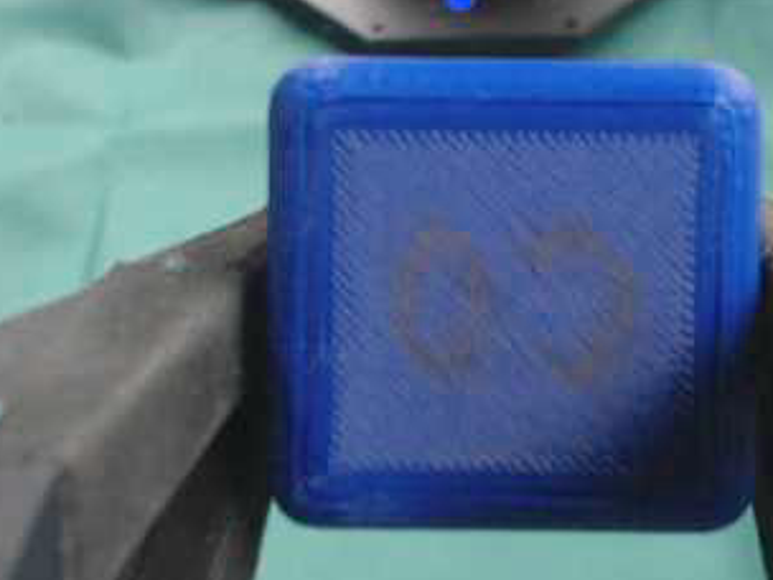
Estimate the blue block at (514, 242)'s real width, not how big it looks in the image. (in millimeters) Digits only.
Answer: 42
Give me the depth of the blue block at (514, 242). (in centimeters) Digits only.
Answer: 14.0
